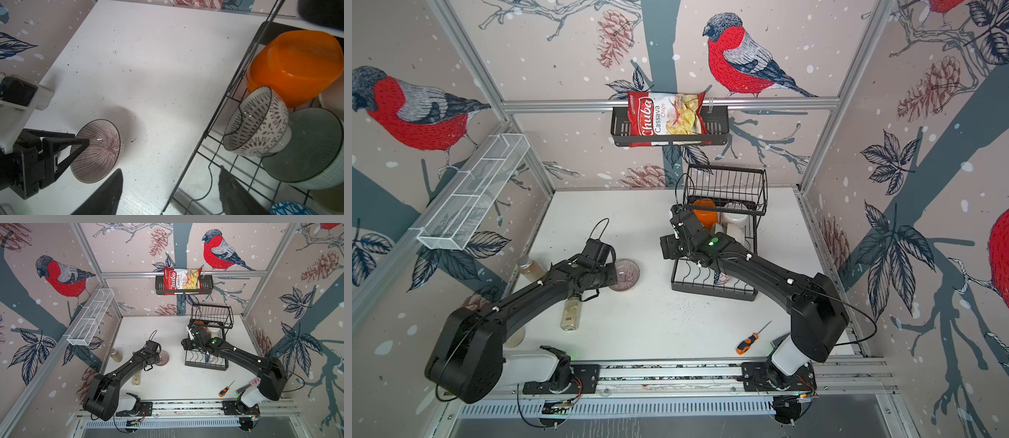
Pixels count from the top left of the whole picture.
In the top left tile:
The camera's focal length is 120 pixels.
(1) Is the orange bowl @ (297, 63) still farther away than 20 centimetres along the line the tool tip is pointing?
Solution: No
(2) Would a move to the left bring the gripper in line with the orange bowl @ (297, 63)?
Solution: No
